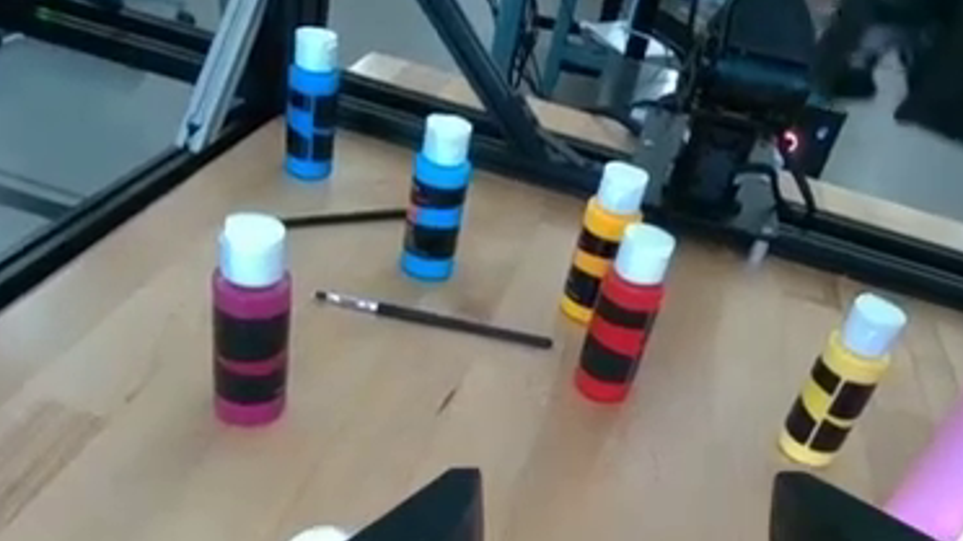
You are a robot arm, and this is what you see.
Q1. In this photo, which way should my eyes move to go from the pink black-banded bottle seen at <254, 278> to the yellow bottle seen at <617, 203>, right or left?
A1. right

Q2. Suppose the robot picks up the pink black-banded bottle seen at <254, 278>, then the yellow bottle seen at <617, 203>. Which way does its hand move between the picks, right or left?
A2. right

